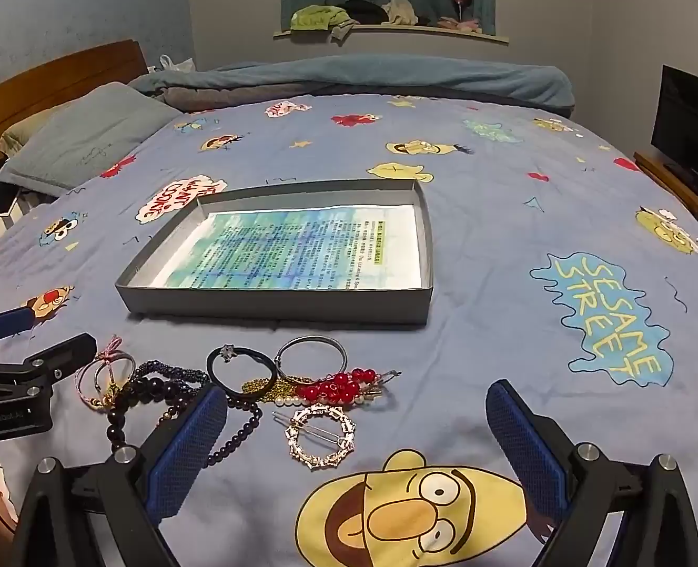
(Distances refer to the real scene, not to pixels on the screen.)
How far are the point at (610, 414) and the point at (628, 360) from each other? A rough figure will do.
About 7 centimetres
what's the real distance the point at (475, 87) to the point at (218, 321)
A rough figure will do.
About 113 centimetres
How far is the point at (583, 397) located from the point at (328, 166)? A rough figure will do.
About 47 centimetres
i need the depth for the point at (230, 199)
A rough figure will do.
About 40 centimetres
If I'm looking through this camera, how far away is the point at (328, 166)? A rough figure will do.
About 50 centimetres
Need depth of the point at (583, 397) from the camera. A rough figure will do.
About 17 centimetres
